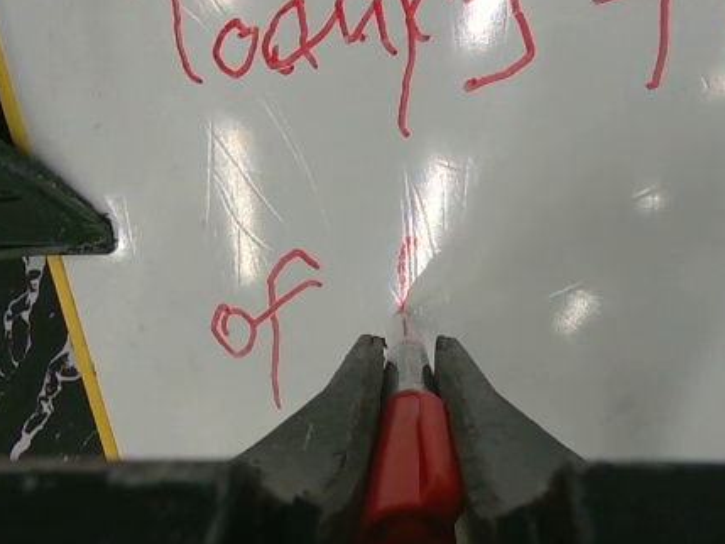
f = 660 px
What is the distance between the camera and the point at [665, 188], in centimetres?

20.5 centimeters

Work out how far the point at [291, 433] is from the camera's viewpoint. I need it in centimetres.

9.3 centimeters

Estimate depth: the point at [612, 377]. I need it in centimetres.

22.7 centimeters

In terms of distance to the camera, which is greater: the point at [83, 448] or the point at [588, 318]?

the point at [83, 448]

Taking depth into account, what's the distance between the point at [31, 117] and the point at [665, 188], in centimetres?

23.3 centimeters

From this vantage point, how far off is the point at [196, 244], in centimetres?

25.9 centimeters

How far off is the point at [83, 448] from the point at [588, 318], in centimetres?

28.5 centimeters

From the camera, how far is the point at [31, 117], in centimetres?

26.3 centimeters

